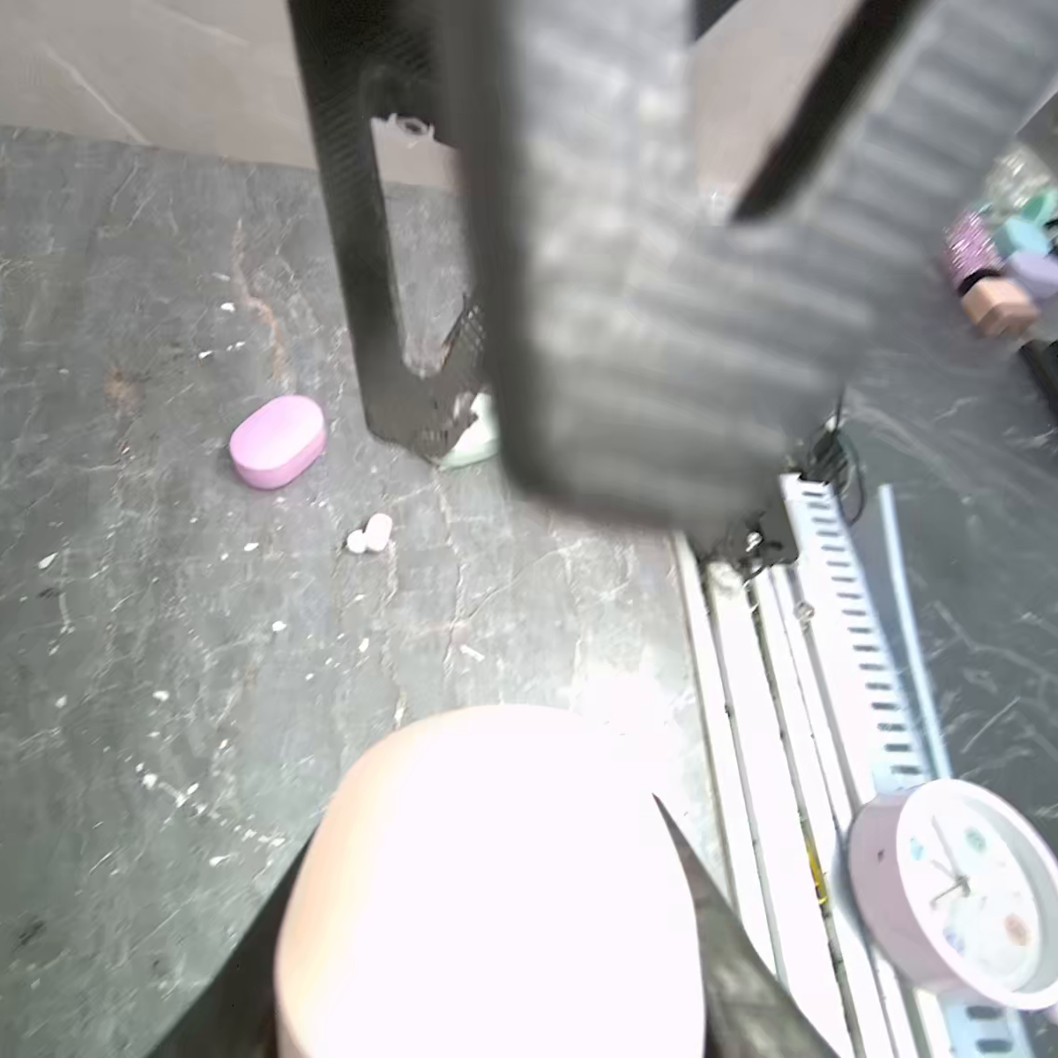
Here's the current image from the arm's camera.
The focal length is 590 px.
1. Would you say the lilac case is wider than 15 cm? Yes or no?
no
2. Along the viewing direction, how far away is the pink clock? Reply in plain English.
The pink clock sits 28 cm from the camera.
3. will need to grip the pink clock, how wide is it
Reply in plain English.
A grasp on the pink clock requires a jaw opening of about 9 cm.
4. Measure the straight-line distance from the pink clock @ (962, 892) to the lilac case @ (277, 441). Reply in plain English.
Measured in 3D, the distance from the pink clock to the lilac case is 41 cm.
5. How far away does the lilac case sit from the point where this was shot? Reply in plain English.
Relative to the camera, the lilac case sits at a depth of 36 cm.
